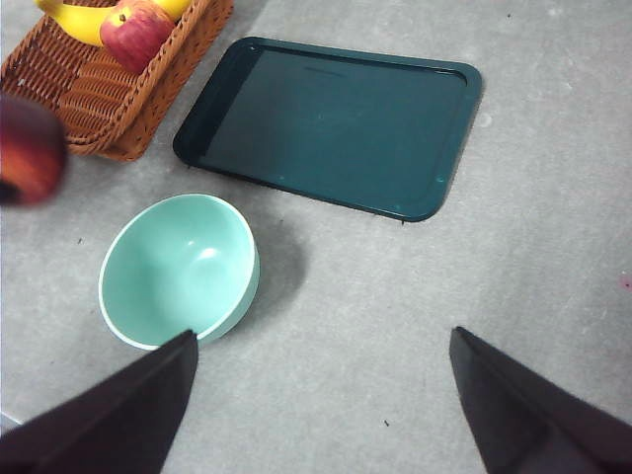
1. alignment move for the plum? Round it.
Left by 15 cm / up by 3 cm.
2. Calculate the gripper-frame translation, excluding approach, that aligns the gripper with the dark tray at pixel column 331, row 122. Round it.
Right by 1 cm / up by 2 cm.
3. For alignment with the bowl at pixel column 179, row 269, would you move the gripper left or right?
Left.
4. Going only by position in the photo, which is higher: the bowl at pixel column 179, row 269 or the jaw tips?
The bowl at pixel column 179, row 269.
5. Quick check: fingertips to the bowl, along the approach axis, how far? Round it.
24 cm.
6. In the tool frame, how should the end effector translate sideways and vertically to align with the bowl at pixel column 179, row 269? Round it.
Left by 12 cm / down by 9 cm.
